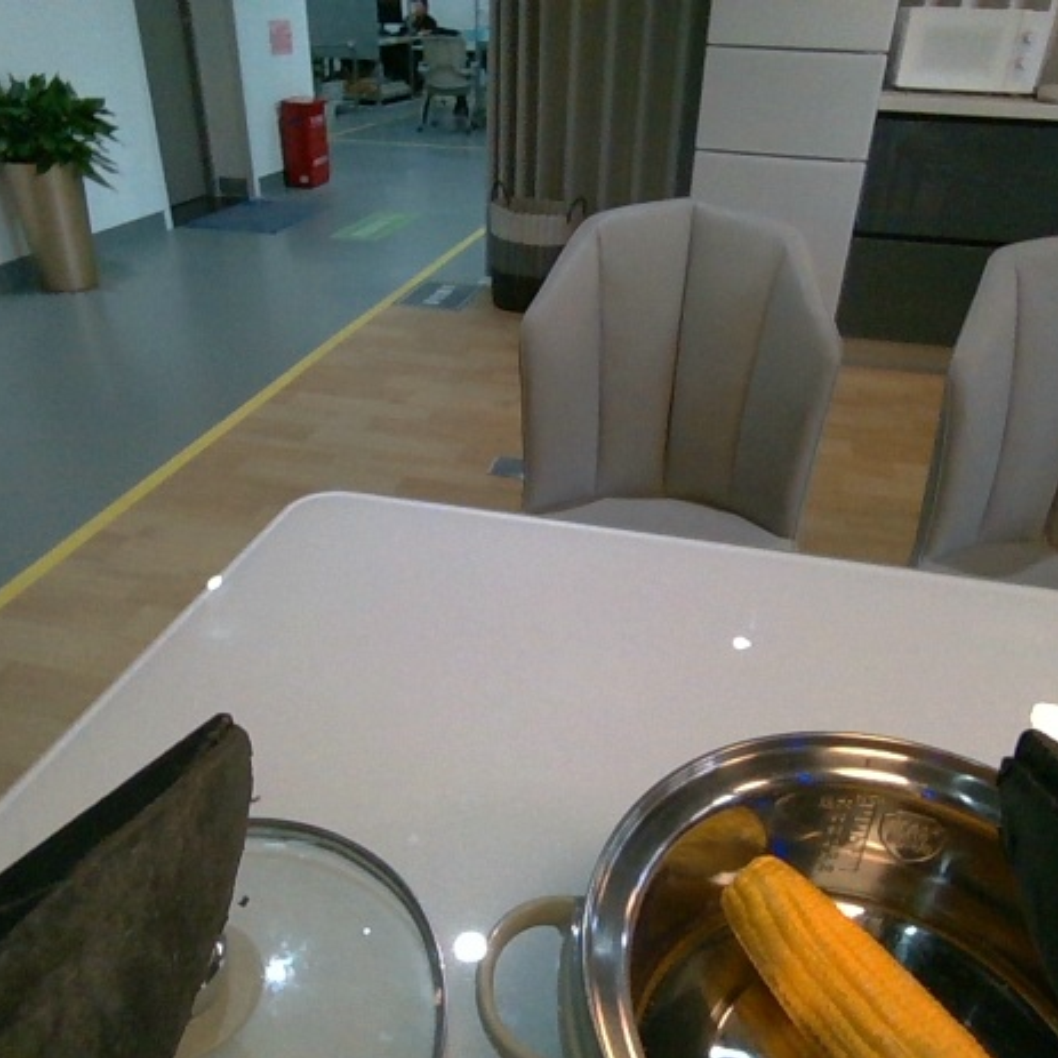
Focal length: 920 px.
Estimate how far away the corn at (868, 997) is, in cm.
35.2
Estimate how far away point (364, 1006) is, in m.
0.439
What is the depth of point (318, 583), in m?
0.775
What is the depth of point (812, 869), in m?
0.403
